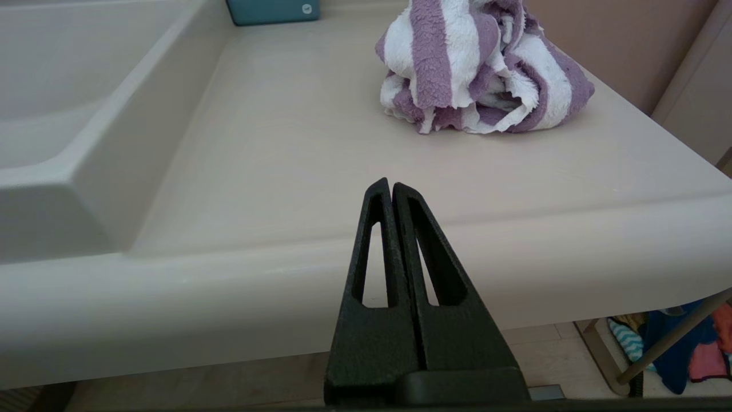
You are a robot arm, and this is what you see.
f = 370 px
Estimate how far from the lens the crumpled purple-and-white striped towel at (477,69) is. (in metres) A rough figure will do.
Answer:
About 0.24 m
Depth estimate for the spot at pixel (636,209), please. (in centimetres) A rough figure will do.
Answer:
About 21 cm
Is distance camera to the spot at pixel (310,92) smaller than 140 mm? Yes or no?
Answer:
No
